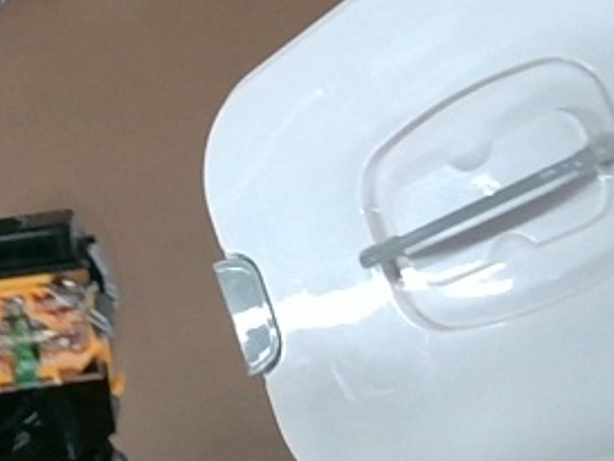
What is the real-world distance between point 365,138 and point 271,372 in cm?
13.3

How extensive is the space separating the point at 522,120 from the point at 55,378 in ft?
0.76

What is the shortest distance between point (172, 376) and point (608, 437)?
460mm

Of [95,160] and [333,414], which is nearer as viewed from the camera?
[333,414]

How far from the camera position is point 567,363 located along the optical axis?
0.36 m

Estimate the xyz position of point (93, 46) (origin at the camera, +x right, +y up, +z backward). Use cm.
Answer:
(-19.6, 16.9, -78.4)

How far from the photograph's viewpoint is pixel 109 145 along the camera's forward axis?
0.78 m

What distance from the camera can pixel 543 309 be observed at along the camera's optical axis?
36.2 centimetres

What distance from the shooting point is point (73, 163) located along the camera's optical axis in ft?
2.68

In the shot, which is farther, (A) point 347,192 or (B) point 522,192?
(A) point 347,192

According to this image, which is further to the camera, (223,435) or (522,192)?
(223,435)

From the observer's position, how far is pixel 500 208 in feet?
1.20

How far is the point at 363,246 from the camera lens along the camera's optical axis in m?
0.42

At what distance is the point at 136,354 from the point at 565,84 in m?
0.52

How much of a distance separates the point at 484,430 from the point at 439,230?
0.09m

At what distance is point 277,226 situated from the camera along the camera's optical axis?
0.45 metres

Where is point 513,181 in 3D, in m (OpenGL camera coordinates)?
(0.085, 0.020, -0.367)

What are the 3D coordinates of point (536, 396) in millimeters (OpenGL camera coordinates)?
(94, -69, -366)

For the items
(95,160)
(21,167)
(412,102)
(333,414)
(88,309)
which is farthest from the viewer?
(21,167)

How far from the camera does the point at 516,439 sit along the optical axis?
14.71 inches

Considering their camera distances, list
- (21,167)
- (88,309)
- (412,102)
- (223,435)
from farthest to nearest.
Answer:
(21,167) → (223,435) → (412,102) → (88,309)

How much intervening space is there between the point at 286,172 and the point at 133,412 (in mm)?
417

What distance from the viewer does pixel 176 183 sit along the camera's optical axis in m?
0.72
